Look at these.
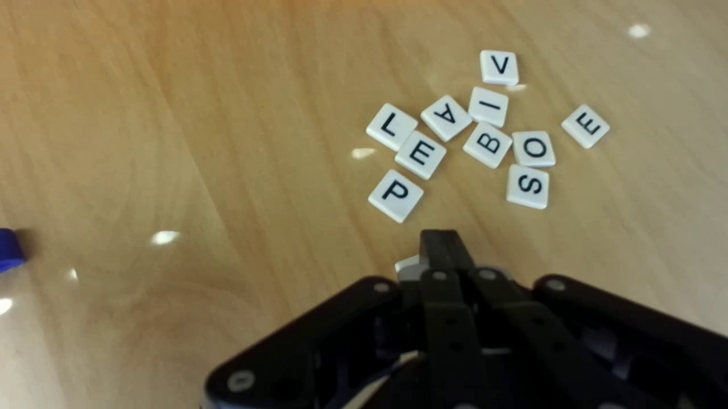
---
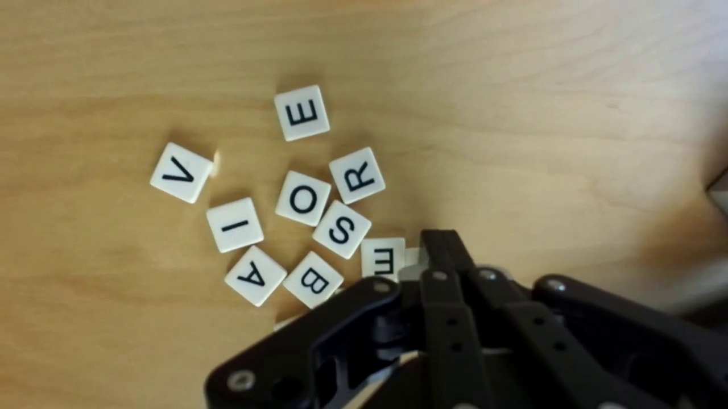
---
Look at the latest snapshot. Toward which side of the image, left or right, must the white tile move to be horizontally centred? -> right
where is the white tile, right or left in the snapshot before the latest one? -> right
